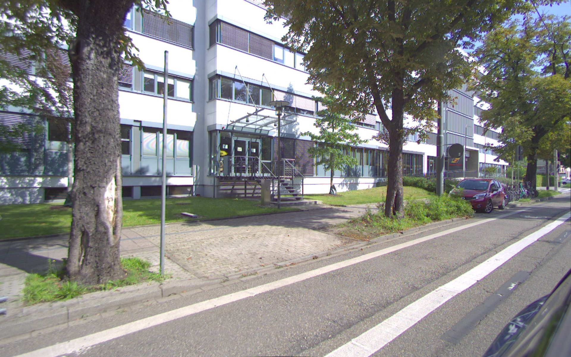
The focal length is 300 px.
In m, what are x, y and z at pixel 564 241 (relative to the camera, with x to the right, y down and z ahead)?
(6.35, 1.44, 6.64)

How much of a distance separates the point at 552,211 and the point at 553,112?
12644 millimetres

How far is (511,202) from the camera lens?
16368 millimetres

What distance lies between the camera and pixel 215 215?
10170mm

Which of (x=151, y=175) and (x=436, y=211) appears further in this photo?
(x=151, y=175)

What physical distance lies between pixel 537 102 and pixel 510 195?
9419mm

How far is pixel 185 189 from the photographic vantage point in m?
20.7

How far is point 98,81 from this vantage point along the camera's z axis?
156 inches

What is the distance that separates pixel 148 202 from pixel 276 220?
706 cm

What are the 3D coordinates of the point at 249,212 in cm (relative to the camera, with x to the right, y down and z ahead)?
(-118, 133, 1096)

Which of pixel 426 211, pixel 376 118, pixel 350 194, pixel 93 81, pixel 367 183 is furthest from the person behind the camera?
pixel 376 118

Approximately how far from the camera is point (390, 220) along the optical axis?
9.11 metres

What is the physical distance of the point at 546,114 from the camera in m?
20.8

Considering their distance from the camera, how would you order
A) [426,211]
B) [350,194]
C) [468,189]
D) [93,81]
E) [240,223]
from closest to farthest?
[93,81] → [240,223] → [426,211] → [468,189] → [350,194]

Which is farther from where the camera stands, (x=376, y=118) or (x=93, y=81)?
(x=376, y=118)

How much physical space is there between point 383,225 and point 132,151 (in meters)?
13.2

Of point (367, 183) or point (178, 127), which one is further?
point (367, 183)

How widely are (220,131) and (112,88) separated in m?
14.5

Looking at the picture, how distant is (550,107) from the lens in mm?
21550

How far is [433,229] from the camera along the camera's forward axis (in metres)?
8.51

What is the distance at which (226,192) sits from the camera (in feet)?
57.0

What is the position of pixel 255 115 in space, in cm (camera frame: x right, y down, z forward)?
(-165, -358, 1848)

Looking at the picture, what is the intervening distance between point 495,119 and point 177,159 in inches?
1137
